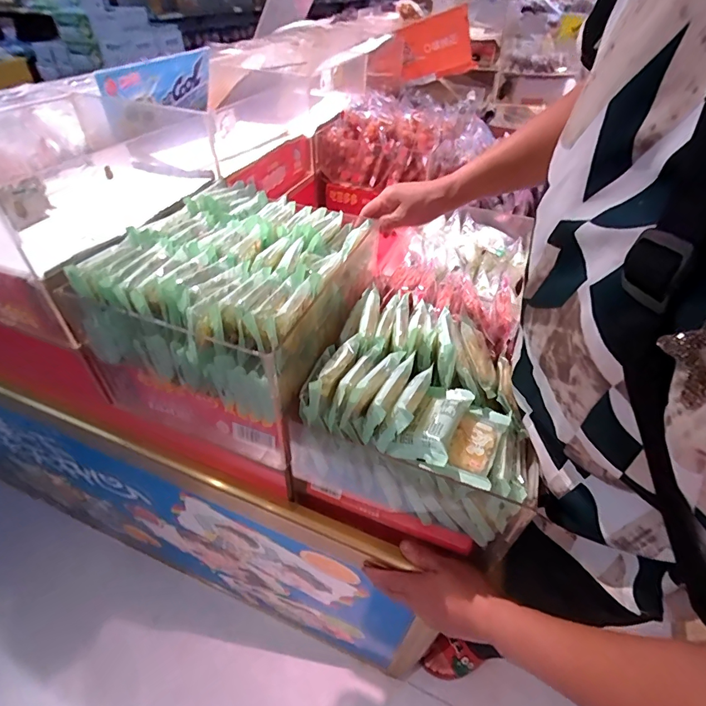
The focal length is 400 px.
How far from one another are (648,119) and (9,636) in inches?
59.80

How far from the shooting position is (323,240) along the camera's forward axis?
52.3 cm

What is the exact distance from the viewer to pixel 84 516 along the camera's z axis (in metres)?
1.11

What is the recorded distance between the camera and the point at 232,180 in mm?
620

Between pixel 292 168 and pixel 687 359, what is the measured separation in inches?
31.14

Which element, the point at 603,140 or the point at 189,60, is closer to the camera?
the point at 603,140

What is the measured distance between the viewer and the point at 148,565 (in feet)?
3.65

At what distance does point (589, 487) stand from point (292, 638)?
96.4cm

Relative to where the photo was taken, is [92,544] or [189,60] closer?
[189,60]

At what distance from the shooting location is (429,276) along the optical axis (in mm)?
530

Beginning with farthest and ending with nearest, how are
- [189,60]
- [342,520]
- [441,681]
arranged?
[441,681], [189,60], [342,520]

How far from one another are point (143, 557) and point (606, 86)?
1.36m

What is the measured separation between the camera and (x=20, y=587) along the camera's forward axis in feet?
3.49

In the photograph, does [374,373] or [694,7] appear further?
[374,373]

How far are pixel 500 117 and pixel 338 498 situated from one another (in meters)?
1.44

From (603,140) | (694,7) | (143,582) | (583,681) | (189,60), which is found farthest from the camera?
(143,582)

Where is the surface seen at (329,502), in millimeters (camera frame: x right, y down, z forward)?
(-29, 185, 499)

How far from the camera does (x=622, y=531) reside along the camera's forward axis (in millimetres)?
335

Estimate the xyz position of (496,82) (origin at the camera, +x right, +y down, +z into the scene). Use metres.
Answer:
(0.499, -0.941, 1.407)

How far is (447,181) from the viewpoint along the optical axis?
51.2 cm

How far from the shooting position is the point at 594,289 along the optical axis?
22.3 cm

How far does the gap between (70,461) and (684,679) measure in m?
0.98

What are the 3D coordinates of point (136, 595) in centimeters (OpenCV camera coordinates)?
(-57.8, 64.8, 108.1)
